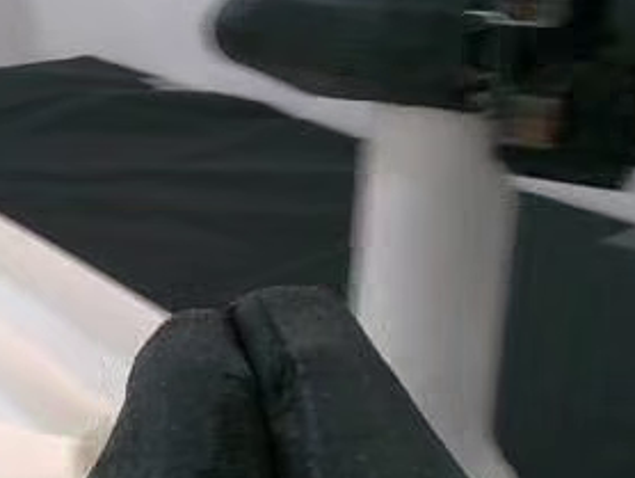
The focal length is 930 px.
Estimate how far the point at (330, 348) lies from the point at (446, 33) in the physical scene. 120 mm
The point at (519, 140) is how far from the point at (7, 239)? 275 mm
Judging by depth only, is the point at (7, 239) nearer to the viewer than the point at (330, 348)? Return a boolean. false
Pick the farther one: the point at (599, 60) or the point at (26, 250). the point at (26, 250)
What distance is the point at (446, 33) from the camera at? 187 mm
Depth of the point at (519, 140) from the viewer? 202 mm
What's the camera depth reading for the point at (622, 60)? 188 mm
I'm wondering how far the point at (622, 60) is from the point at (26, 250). 281 mm
